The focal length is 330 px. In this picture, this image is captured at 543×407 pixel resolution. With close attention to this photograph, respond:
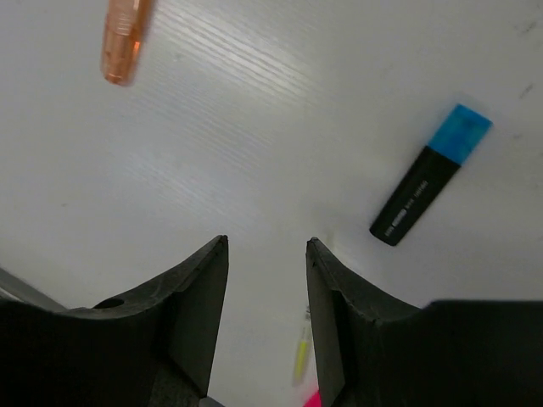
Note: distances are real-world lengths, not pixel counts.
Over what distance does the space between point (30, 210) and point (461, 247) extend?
0.38m

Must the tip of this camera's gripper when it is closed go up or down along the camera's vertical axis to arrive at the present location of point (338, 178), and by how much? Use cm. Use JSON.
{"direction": "up", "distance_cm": 3.6}

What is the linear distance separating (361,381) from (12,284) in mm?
421

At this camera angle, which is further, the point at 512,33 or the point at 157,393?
the point at 512,33

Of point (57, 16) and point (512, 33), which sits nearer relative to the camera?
point (512, 33)

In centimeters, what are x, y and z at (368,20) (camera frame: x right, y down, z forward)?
(5.9, -11.9, 21.8)

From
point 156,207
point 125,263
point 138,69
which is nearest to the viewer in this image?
point 138,69

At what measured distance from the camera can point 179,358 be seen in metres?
0.08

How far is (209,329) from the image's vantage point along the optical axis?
4.41 inches

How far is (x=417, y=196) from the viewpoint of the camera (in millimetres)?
229

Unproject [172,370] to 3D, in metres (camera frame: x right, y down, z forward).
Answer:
(-0.024, 0.038, 0.075)

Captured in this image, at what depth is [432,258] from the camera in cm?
25.1

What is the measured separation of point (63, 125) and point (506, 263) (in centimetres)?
37.3

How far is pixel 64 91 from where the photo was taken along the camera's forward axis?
10.87 inches

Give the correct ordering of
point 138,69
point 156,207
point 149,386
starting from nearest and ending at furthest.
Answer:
point 149,386
point 138,69
point 156,207

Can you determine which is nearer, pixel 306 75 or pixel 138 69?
pixel 306 75

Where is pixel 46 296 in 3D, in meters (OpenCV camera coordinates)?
(-0.243, 0.100, 0.344)

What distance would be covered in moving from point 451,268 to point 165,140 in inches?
9.64

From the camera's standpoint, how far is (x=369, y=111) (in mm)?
233

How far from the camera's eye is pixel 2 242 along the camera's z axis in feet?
1.11

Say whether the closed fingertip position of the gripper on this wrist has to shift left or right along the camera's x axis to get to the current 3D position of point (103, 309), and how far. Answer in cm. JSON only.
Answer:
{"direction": "left", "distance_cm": 3.1}

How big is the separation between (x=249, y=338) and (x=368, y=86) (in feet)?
0.78

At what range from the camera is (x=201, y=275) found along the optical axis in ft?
0.33

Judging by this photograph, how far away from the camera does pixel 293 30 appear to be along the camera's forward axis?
0.750 feet

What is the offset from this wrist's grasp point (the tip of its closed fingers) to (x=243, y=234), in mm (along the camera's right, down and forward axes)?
(-24, 9, 129)

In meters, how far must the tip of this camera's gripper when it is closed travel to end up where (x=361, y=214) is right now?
0.12

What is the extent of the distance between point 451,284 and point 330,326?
217mm
